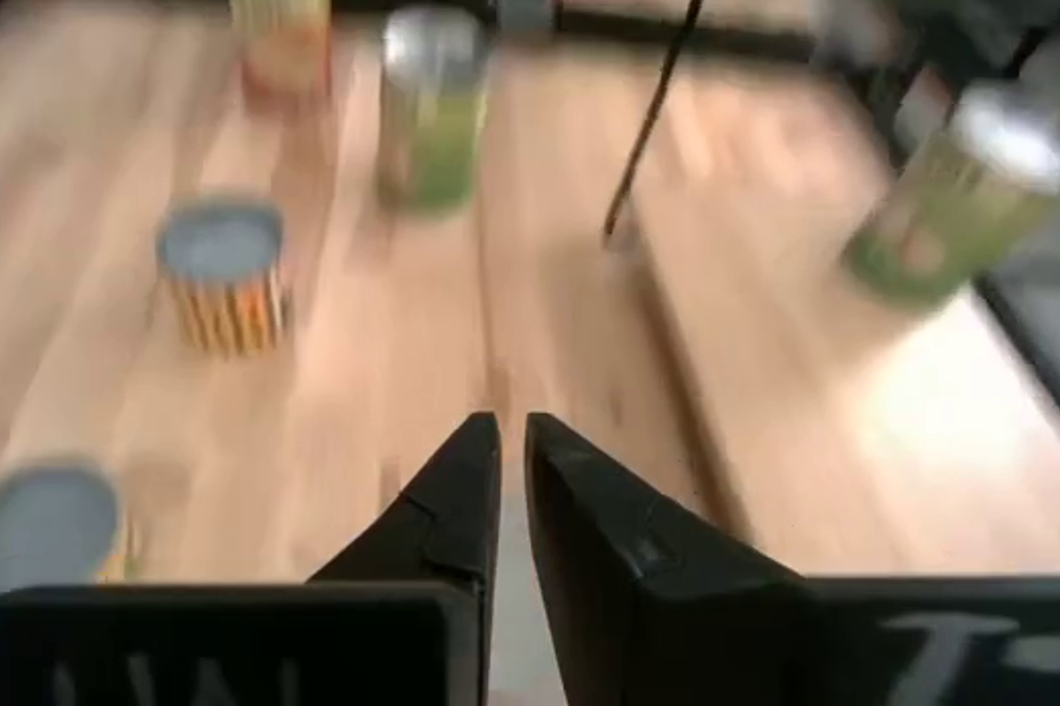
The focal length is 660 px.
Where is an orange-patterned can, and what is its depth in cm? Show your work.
Pixel: (273, 76)
Endpoints: (237, 40), (330, 40)
Size in pixels = 330 − 237 = 93 px
Actual size ≈ 6.3 cm
Distance from the camera = focal length × actual size ÷ size in pixels = 660 × 6.3 ÷ 93 = 44.7 cm
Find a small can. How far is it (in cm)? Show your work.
Pixel: (991, 167)
Endpoints: (910, 163), (1013, 245)
Size in pixels = √((1013 − 910)² + (245 − 163)²) = 132 px
Actual size ≈ 6.5 cm
Distance from the camera = focal length × actual size ÷ size in pixels = 660 × 6.5 ÷ 132 = 32.5 cm
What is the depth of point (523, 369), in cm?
37.7
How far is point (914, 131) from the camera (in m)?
0.546
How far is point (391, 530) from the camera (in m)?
0.068
